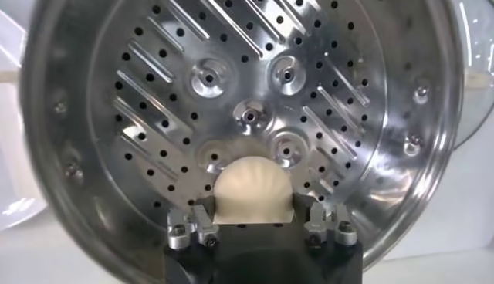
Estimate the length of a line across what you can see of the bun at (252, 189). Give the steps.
Actual span: about 7.3 cm
Opposite edges: (214, 190), (292, 189)
Apparent span = sqrt((292 - 214)^2 + (190 - 189)^2) = 78 px
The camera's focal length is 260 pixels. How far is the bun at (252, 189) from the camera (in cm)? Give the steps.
Distance from the camera = focal length * actual span / apparent span = 260 * 7.3 / 78 = 24.3 cm
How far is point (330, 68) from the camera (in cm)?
24.3
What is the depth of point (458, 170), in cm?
49.4
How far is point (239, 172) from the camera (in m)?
0.237
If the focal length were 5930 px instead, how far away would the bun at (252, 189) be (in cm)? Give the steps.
Distance from the camera = focal length * actual span / apparent span = 5930 * 7.3 / 78 = 555.0 cm
